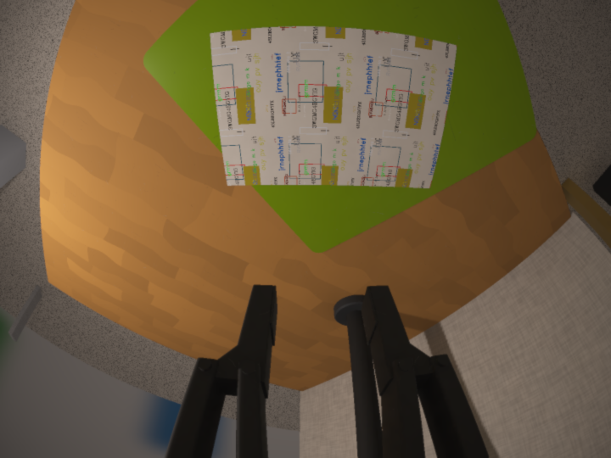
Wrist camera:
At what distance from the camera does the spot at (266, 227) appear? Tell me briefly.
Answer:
In camera coordinates, the spot at (266, 227) has a depth of 43.0 cm.
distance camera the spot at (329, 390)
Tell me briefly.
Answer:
In camera coordinates, the spot at (329, 390) has a depth of 79.5 cm.
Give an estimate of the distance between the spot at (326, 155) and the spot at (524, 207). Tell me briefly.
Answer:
The distance separating the spot at (326, 155) and the spot at (524, 207) is roughly 38.5 cm.
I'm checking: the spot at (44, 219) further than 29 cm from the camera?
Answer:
Yes
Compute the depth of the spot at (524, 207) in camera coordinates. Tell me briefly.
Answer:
The camera sees the spot at (524, 207) at a depth of 39.8 cm.
